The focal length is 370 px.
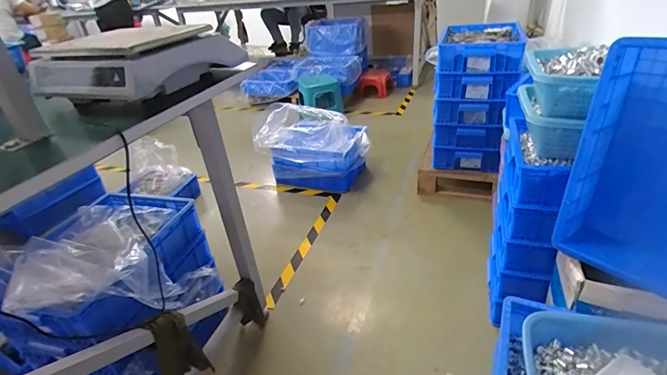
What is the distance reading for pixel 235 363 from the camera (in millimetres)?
1057

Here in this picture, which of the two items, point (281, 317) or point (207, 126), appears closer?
point (207, 126)

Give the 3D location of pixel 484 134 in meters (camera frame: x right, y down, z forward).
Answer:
(0.605, -0.213, 1.503)

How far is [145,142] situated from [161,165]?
20.4cm

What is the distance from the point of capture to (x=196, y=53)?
29.56 inches

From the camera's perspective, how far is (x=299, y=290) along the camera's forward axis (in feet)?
4.182

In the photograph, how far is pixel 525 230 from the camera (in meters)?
0.912

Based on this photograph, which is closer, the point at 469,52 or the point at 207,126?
the point at 207,126

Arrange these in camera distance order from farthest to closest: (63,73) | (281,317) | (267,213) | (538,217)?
1. (267,213)
2. (281,317)
3. (538,217)
4. (63,73)

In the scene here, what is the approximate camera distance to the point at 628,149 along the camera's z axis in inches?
27.84

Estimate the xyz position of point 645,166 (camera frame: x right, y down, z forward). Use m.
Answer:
(0.579, -0.039, 0.694)

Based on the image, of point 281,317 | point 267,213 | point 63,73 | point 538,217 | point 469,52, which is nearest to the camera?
point 63,73

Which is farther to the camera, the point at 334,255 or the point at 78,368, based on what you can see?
the point at 334,255

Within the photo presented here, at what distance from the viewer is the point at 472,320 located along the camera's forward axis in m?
1.385

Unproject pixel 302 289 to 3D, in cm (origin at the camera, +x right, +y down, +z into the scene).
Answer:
(-10.6, 34.9, 127.6)

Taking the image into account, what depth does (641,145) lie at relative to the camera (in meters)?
0.693

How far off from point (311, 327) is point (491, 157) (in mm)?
1000

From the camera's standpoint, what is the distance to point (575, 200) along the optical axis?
2.428 feet

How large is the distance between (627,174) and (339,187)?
1191 mm

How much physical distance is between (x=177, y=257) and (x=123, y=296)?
0.236 metres

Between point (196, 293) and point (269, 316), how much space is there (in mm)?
258

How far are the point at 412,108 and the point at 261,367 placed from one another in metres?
2.050

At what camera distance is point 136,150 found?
1.782m
